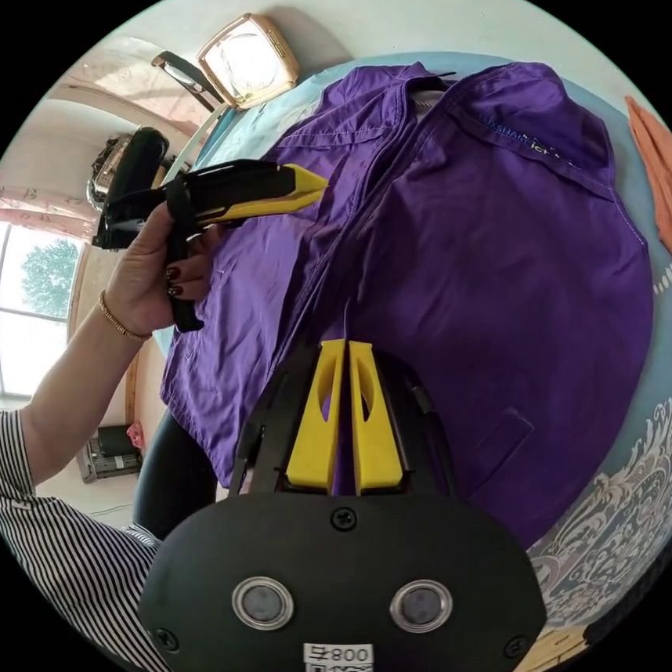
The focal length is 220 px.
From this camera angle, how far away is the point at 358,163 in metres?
0.24

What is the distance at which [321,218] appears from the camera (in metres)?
0.25

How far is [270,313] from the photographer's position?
0.26 metres

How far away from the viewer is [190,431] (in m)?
0.33

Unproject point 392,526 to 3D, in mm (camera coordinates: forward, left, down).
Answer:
(39, -13, 46)

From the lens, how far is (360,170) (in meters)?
0.24

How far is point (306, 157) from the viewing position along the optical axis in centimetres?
30.3

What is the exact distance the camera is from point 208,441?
29.4 cm

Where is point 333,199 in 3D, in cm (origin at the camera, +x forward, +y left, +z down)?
(25.5, 0.5, -17.7)

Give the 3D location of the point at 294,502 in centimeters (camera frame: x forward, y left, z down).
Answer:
(4.5, 1.1, 4.2)

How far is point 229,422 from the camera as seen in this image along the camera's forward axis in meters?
0.28

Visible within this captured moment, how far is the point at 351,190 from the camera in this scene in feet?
0.79
